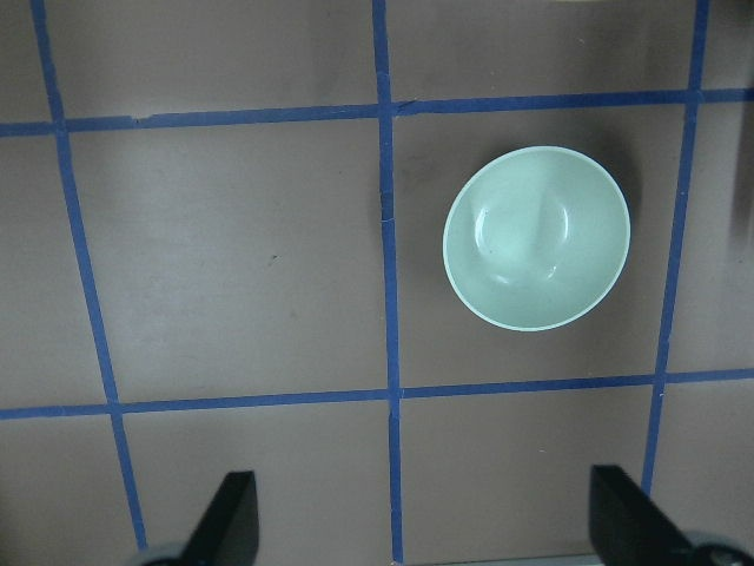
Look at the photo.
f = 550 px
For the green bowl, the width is 133 millimeters.
